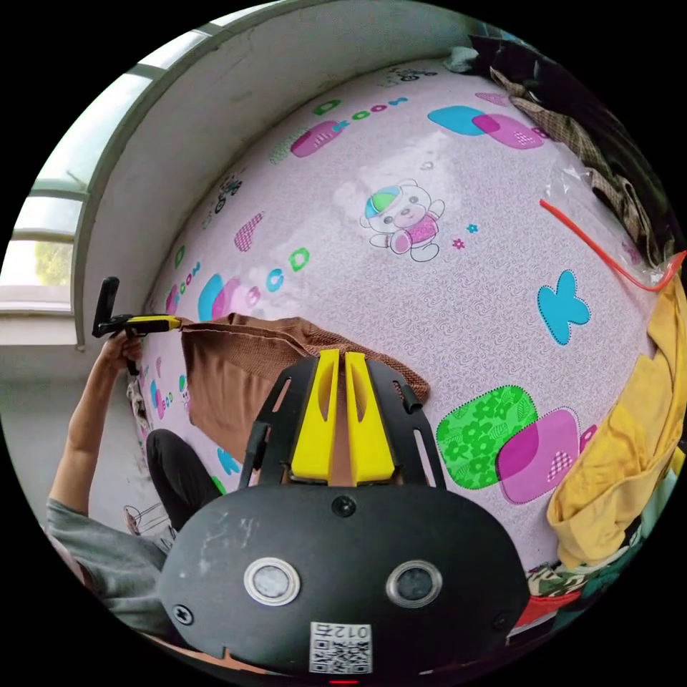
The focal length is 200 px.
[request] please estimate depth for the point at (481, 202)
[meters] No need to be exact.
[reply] 0.18
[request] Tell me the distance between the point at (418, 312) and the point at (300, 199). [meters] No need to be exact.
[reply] 0.29
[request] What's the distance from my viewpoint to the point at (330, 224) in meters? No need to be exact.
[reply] 0.27
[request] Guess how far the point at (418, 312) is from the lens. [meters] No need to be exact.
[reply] 0.22
